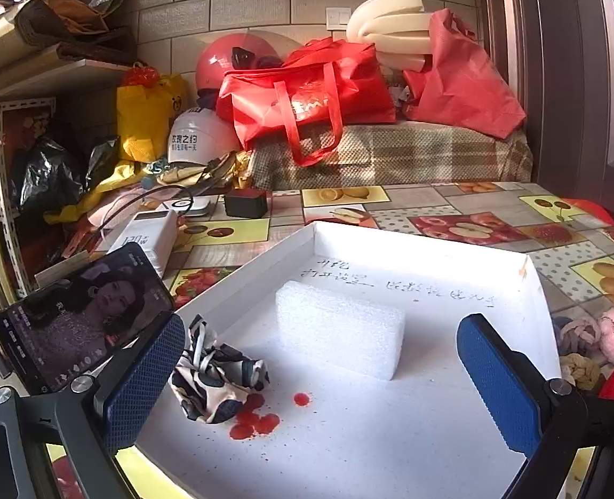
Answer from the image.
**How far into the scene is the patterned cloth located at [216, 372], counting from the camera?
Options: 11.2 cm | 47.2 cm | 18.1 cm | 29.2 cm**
18.1 cm

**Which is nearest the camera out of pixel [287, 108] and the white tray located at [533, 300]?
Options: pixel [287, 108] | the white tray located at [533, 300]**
the white tray located at [533, 300]

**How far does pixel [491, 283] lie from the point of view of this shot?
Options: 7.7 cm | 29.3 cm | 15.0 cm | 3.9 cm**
29.3 cm

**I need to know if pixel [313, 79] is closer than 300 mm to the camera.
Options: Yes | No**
No

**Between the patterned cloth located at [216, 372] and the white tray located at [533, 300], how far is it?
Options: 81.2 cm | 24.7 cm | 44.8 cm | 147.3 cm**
24.7 cm

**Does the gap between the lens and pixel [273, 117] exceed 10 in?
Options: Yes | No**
Yes

